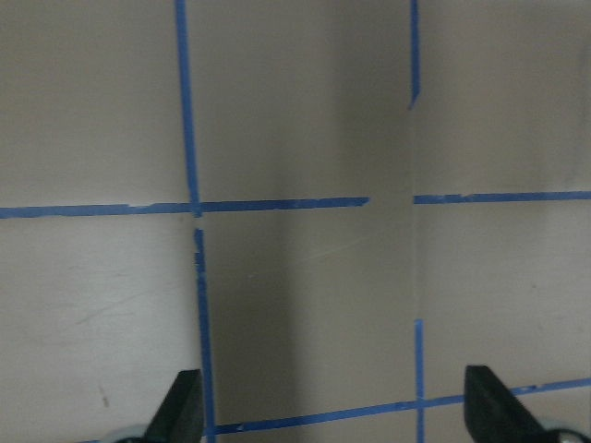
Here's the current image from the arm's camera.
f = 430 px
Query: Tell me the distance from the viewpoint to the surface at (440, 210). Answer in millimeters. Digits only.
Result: 491
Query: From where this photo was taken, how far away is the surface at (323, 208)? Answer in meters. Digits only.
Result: 0.464
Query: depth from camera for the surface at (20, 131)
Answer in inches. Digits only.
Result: 15.6
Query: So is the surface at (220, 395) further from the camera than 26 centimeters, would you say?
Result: Yep.
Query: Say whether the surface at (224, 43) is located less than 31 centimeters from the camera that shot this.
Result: Nope.
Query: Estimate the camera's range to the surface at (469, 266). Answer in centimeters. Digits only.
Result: 50.8
